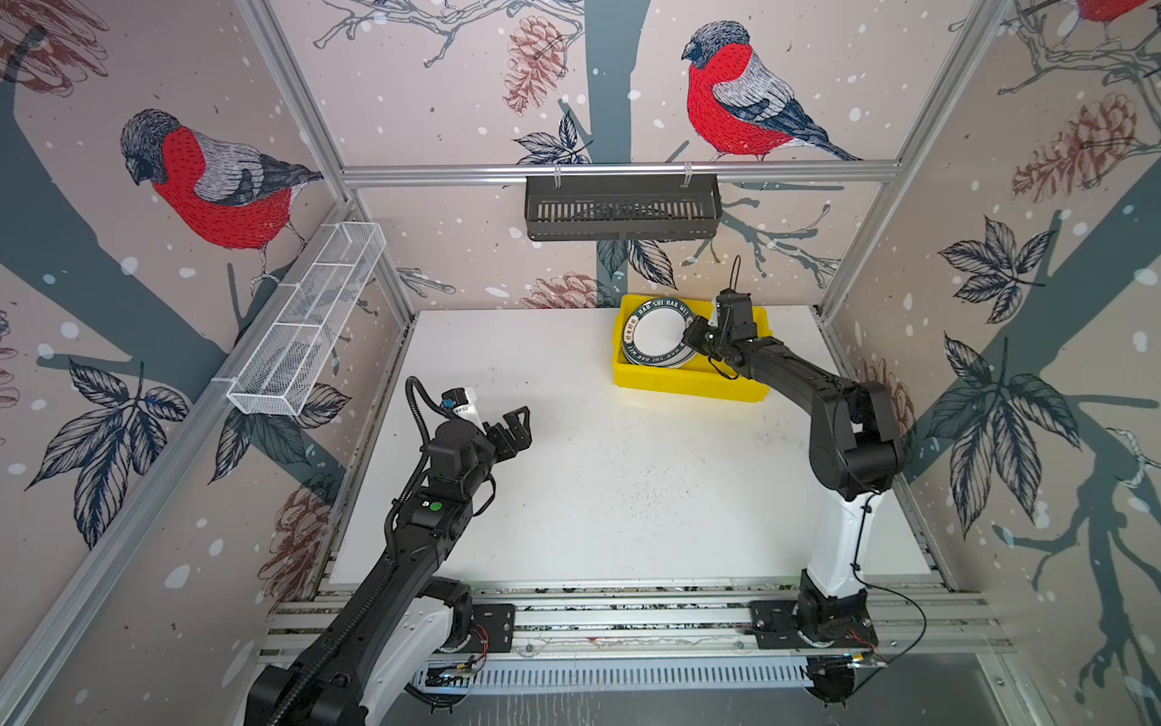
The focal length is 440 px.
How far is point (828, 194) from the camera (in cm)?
103.5
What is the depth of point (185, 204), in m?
0.63
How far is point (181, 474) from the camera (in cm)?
56.1
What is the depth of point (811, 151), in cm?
95.5
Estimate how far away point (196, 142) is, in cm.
64.6
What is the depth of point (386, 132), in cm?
91.6
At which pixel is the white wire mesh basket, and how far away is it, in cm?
(285, 364), 73.3 cm
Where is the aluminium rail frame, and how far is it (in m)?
(657, 621), 0.761 m
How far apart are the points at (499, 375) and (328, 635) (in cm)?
70.5
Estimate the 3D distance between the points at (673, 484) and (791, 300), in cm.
68.8
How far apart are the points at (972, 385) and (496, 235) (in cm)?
103.9
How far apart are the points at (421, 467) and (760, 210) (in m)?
0.93
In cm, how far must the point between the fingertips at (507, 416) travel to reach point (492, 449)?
11.8
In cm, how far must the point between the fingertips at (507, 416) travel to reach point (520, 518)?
21.8
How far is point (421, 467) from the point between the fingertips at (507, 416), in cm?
22.9
